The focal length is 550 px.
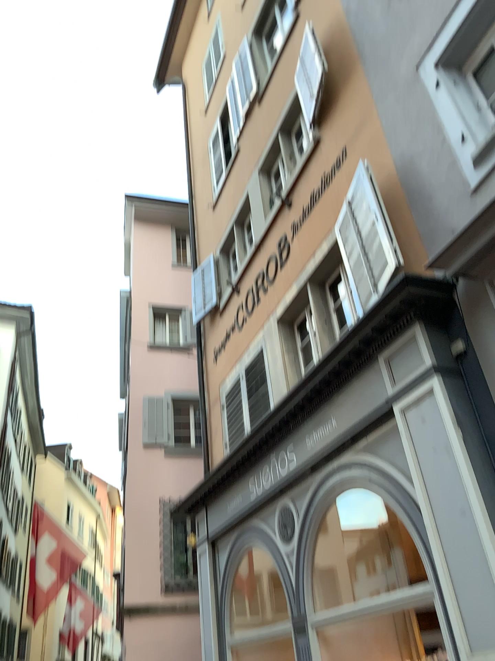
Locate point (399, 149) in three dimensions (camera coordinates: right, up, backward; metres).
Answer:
(1.29, 1.46, -4.61)

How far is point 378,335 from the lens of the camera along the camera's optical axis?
424 cm

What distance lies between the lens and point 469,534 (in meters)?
3.30

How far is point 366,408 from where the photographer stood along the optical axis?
4453 millimetres

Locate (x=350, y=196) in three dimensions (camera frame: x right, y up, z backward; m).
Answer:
(0.90, 1.10, -4.73)

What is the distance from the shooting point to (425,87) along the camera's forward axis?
4.43 metres

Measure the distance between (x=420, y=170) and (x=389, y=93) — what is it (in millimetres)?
895

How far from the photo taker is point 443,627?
3.41 meters

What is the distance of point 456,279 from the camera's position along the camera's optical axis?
3.76 m

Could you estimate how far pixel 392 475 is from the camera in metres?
4.17

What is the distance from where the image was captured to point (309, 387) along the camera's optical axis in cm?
487

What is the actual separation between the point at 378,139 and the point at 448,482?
2957 millimetres

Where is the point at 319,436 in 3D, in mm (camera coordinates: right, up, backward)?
(664, -1017, -4965)

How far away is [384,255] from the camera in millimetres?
4500
